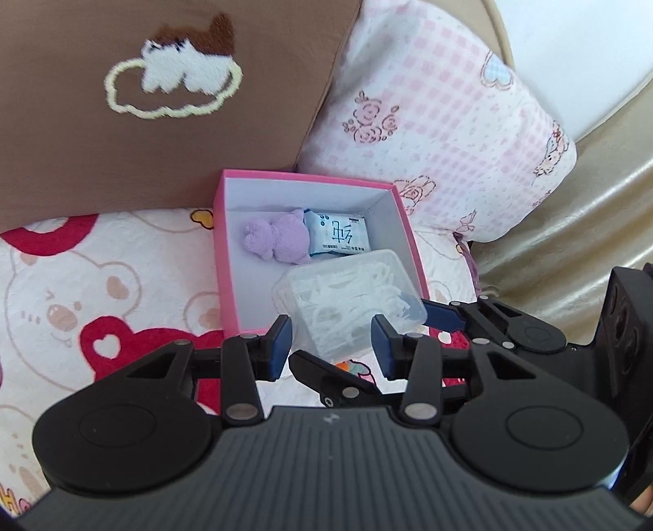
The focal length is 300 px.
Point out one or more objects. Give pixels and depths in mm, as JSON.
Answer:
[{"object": "blue tissue pack", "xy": [336, 237], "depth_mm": 507}, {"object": "purple plush", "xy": [277, 239], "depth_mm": 440}, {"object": "pink box", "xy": [302, 177], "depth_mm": 415}, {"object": "bear-print blanket", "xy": [102, 286], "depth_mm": 324}]

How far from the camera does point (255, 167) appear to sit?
0.389 metres

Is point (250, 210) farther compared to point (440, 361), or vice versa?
point (250, 210)

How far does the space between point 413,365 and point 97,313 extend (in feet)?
1.320

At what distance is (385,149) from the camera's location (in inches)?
16.96

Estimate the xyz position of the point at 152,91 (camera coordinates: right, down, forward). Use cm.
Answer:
(-18.7, -16.8, 24.8)

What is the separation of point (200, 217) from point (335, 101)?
259mm

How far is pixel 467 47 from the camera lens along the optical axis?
0.304 metres

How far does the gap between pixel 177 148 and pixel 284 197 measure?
183 millimetres

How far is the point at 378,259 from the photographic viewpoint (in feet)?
0.600

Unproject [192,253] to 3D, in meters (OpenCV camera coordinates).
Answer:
(-0.197, 0.002, 0.406)

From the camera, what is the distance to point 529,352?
143 mm

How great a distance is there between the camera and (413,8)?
27.4 centimetres

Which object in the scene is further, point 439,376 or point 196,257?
point 196,257

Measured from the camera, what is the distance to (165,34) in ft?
0.707

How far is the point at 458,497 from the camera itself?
35mm

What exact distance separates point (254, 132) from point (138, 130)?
5.54 inches

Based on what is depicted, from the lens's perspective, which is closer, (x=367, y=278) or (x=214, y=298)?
(x=367, y=278)
